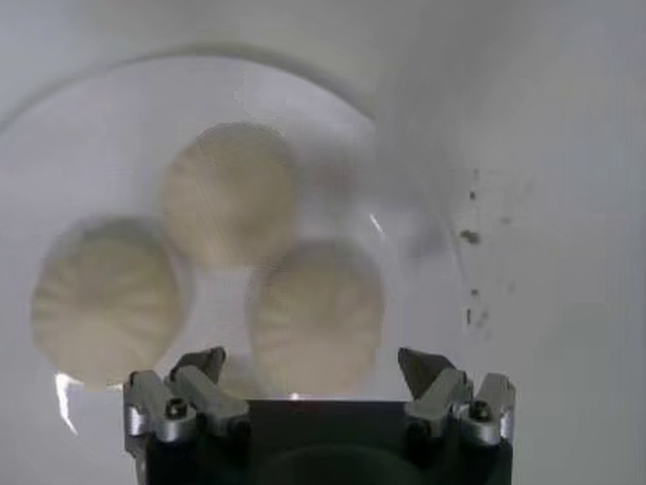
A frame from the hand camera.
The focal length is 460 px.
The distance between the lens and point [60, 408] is 0.250 meters.
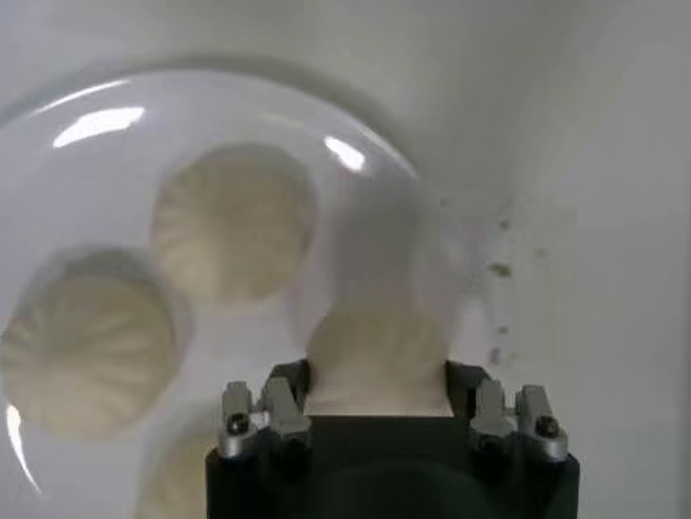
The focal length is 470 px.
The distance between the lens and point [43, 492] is 0.286 meters.
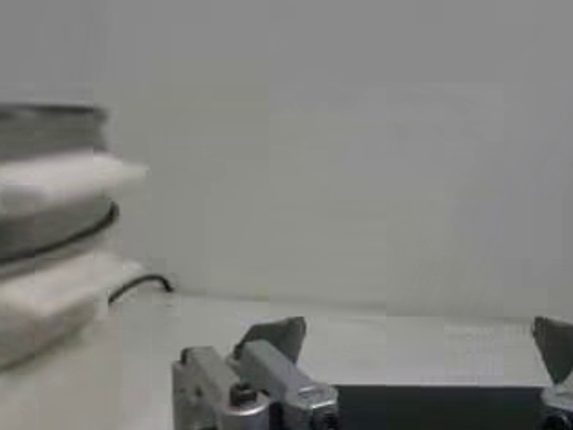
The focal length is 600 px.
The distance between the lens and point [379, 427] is 0.148 meters.
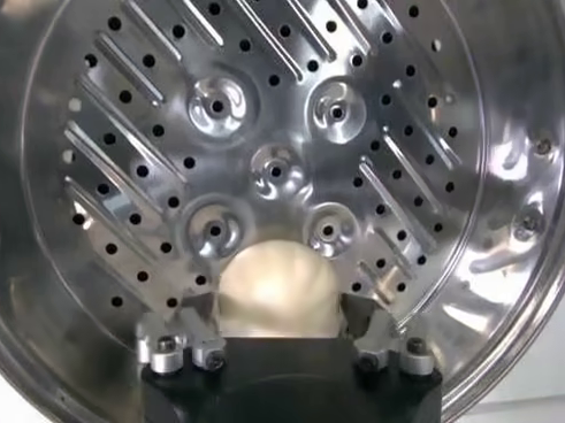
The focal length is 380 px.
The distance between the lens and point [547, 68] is 0.204 meters.
